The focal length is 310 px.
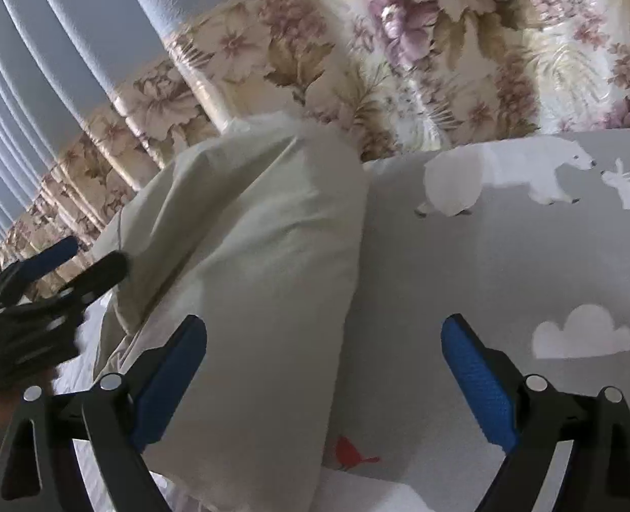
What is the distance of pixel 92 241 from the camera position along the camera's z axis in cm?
77.2

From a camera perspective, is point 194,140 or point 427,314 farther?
point 194,140

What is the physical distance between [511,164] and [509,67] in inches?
7.54

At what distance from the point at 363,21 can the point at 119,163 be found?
0.512 meters

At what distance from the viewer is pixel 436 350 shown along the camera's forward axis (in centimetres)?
18.3

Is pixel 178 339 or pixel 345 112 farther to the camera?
pixel 345 112

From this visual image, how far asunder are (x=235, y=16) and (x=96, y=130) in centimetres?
37.3

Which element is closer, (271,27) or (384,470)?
(384,470)

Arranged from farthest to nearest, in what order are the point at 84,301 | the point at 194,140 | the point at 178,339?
the point at 194,140, the point at 84,301, the point at 178,339

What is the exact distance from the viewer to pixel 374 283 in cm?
24.0

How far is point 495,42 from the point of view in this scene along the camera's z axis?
28.0 cm

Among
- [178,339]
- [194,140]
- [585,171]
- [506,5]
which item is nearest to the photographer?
[178,339]

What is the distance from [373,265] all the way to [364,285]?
0.020 meters

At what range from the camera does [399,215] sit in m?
0.275

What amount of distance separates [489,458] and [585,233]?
6.74 inches

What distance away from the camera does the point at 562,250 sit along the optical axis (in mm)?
174

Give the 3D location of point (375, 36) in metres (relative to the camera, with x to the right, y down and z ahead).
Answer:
(0.073, -0.264, 0.306)

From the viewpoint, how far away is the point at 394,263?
24.4cm

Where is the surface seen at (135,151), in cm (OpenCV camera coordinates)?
(-36.6, -20.4, 53.4)

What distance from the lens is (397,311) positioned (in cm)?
21.5

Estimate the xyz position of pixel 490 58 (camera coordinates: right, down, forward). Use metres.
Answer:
(0.224, -0.246, 0.291)

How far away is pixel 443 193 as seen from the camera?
0.873ft

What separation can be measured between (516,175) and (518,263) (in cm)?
10.0
